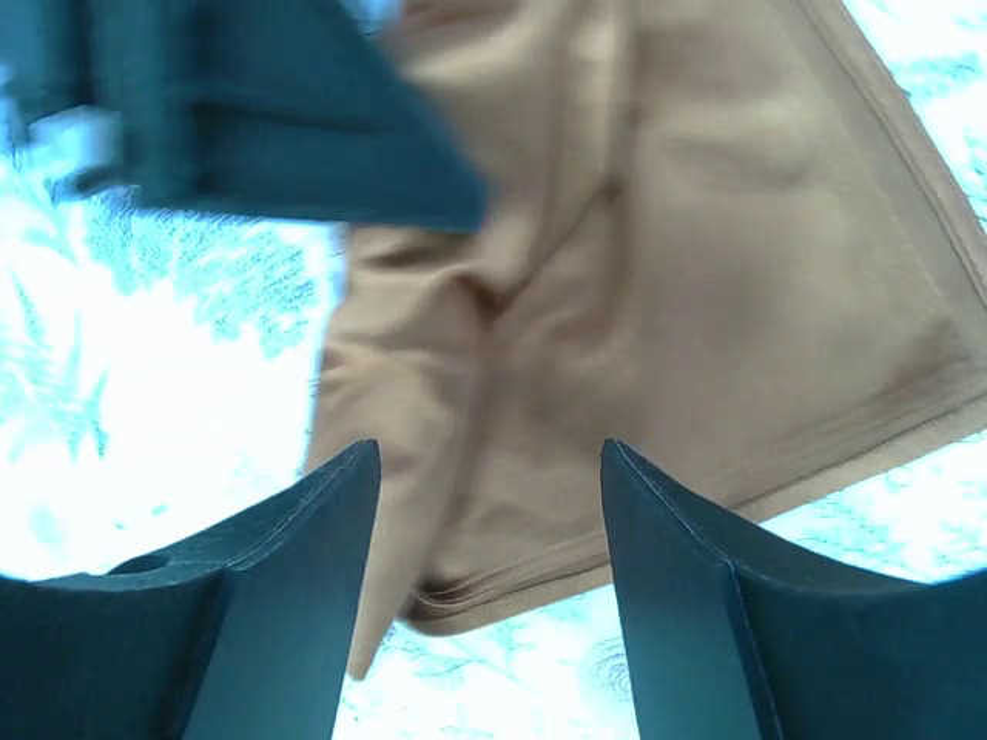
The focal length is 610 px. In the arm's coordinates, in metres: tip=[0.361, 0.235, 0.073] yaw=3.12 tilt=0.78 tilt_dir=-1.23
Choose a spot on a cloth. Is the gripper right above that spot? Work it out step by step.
Cloth: at (720, 273)
Going straight down, the gripper lands at: (547, 408)
Gap right in the image ≈ 0.052 m
Gap up in the image ≈ 0.044 m
Image right, in the arm's axes = (cos(yaw), sin(yaw)) = (cos(3.12), sin(3.12)) = (-1.000, 0.022)
Image up, in the arm's axes = (-sin(yaw), cos(yaw)) = (-0.022, -1.000)
Move = gap right * image right + gap up * image up = 0.052 * (-1.000, 0.022) + 0.044 * (-0.022, -1.000) = (-0.053, -0.043) m
Goal = tip + move = (0.361, 0.235) + (-0.053, -0.043) = (0.308, 0.192) m
Length of the move = sqrt((-0.053)^2 + (-0.043)^2) = 0.068 m
Lined up (within 0.02 m)? 0.068 >= 0.02, so no
